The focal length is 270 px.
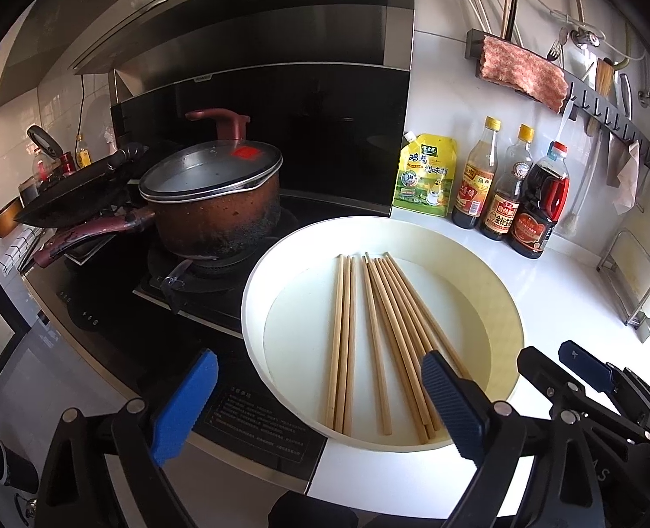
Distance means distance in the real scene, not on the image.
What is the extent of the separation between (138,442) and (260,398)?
20.8 cm

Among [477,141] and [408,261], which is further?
[477,141]

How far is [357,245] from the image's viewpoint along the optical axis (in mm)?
370

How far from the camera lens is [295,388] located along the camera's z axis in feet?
0.729

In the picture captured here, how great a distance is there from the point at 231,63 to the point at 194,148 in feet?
1.011

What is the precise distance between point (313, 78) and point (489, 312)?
0.489 metres

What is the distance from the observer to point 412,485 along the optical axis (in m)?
0.167

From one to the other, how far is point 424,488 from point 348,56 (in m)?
0.622

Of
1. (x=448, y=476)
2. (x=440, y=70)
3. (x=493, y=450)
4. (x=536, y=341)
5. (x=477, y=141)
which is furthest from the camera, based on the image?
(x=477, y=141)

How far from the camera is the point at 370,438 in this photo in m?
0.187

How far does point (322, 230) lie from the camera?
33.9cm

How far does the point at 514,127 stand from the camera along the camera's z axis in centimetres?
40.4

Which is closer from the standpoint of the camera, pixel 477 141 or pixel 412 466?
pixel 412 466

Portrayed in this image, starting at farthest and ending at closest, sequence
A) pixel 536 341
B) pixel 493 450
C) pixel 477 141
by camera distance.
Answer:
1. pixel 477 141
2. pixel 536 341
3. pixel 493 450

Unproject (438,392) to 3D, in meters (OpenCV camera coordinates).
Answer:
(0.046, 0.051, 0.090)

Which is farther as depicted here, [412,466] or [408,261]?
[408,261]

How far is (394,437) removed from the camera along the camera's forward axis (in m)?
0.187

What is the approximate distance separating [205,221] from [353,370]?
221mm

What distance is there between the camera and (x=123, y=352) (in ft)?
0.825

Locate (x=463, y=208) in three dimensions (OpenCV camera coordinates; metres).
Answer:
(0.290, -0.120, 0.495)

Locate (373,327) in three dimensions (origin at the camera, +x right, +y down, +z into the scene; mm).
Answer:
(52, 69, 279)

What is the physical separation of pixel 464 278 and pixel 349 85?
1.265 feet

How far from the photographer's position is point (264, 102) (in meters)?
0.469
